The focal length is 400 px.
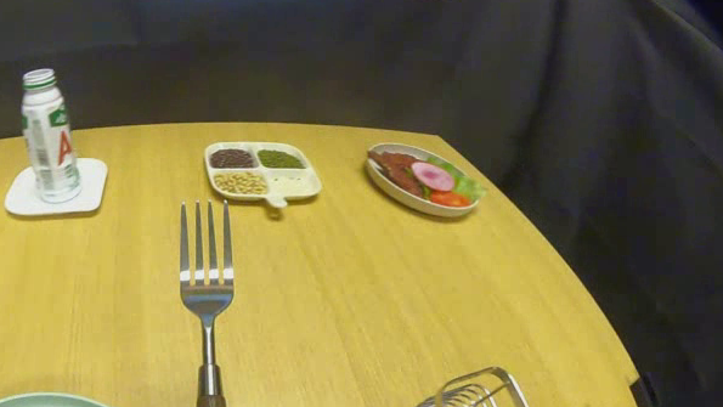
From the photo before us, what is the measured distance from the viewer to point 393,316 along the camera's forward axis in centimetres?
38.6

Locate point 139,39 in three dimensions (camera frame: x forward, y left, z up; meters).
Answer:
(0.523, 0.315, 0.324)

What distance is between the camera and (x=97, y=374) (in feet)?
0.749

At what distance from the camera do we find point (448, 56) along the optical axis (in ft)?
2.656

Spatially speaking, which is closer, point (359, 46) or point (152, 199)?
point (152, 199)

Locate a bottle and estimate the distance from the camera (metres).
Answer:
(49, 137), 0.335 metres

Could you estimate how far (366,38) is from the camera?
711 mm

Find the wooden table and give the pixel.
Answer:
(355, 301)

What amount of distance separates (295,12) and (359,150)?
0.309m

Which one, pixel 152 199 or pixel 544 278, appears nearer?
pixel 152 199

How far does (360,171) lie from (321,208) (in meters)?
0.160

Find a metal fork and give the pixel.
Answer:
(205,271)

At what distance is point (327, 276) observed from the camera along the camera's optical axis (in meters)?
0.413

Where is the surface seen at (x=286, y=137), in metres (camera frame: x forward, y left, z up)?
(0.716, 0.130, 0.139)

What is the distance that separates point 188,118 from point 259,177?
9.67 inches

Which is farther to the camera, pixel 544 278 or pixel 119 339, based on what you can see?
pixel 544 278

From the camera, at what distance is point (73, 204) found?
0.388m

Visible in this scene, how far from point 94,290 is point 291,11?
593 millimetres

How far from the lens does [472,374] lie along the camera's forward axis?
265 mm

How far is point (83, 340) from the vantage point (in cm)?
25.0
